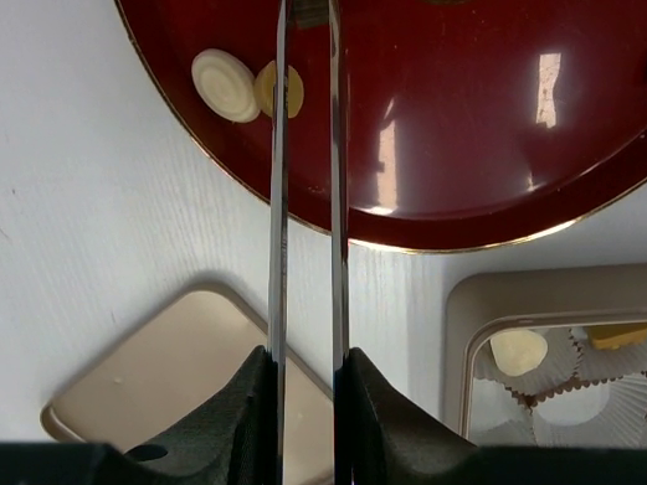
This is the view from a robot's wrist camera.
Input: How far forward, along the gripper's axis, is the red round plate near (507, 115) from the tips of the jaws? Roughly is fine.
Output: 14 cm
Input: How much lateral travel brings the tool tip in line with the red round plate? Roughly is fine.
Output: Right: 10 cm
